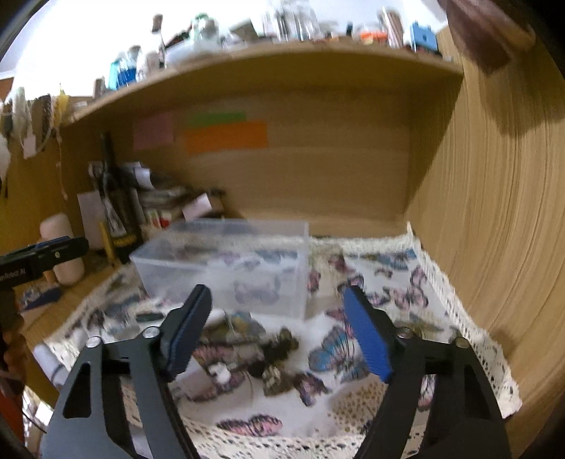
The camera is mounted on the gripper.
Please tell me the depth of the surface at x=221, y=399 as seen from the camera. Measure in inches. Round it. The camera is 6 in from the surface at x=221, y=399.
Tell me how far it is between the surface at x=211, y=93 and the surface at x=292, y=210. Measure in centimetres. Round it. They're about 32 cm apart.
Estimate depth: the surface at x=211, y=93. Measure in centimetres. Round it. It's roughly 36 cm from the lens.
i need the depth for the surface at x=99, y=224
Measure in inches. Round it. About 15 in.
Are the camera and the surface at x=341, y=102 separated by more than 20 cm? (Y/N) Y
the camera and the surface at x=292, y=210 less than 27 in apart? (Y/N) Y
